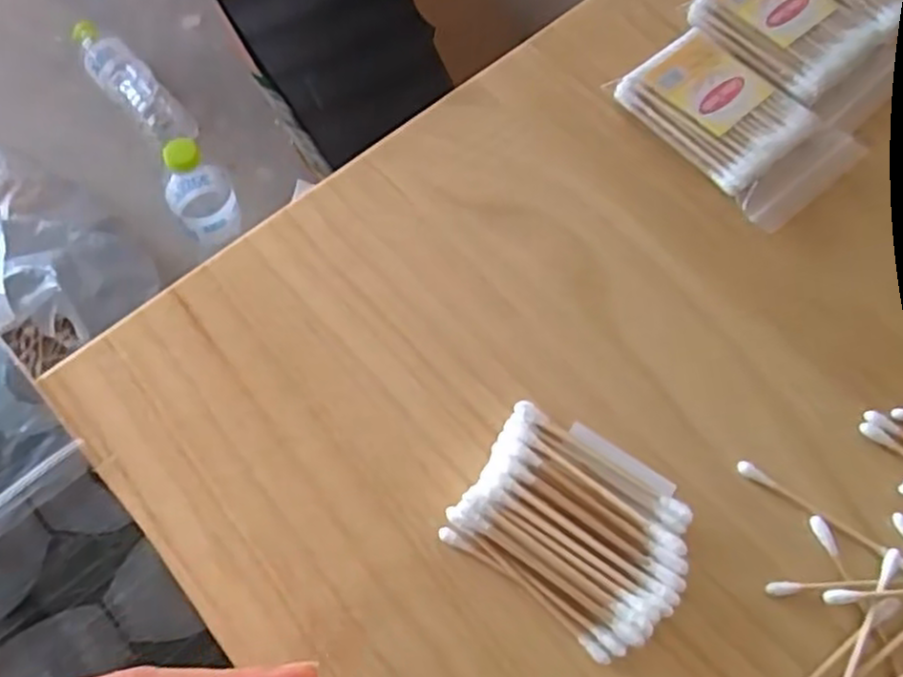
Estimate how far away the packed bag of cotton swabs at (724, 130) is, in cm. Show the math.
Edges: (659, 51), (819, 195)
Actual span ≈ 9.3 cm
Span in pixels = √((819 - 659)² + (195 - 51)²) = 215 px
Focal length ≈ 750 px
Depth = focal length · actual span / span in pixels = 750 · 9.3 / 215 = 32.4 cm
